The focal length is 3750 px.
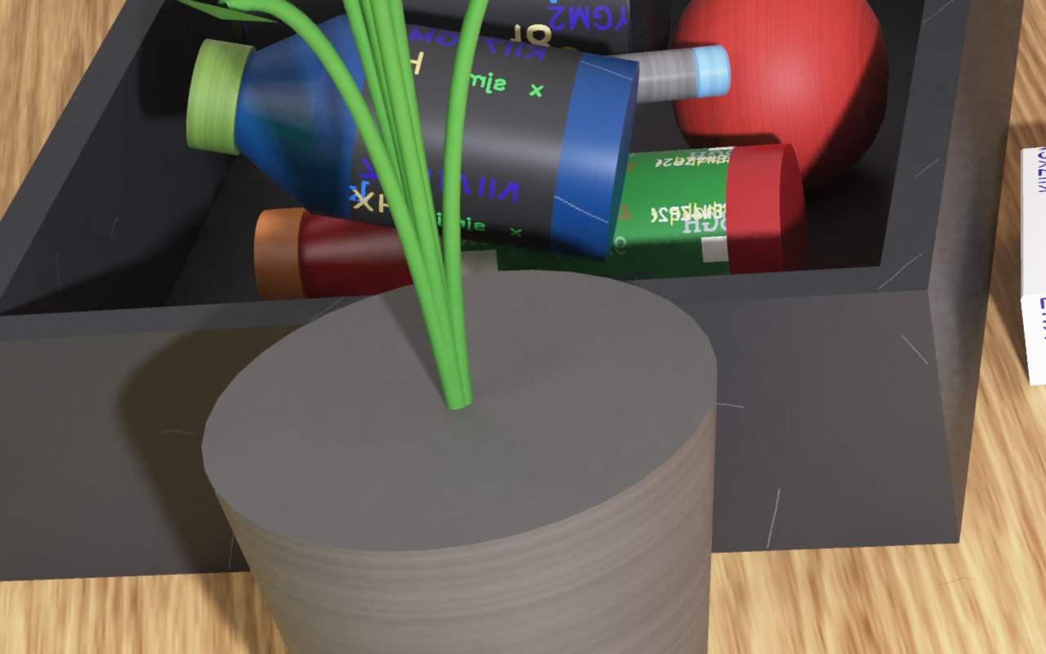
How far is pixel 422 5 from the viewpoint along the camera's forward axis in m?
1.076

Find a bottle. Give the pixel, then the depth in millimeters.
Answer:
(513,141), 986 millimeters

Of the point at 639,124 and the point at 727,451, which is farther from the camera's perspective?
the point at 639,124

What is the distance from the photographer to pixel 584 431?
0.825 m

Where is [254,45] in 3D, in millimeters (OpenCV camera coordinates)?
(-78, -82, 1089)

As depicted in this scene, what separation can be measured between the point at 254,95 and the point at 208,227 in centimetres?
16.3

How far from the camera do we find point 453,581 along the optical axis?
80.0 centimetres

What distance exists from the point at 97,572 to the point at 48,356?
68 millimetres

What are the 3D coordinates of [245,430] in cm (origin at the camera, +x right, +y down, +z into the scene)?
(-6.3, 2.3, 84.9)

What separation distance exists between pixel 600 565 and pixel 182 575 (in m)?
0.218

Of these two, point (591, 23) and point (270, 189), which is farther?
point (270, 189)

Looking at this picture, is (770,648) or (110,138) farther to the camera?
(110,138)

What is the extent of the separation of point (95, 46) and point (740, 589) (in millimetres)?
435

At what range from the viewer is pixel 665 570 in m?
0.826

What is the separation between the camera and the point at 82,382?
0.971 metres

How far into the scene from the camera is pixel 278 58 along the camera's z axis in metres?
1.004

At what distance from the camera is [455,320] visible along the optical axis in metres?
0.832

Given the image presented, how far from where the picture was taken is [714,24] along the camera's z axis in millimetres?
1085
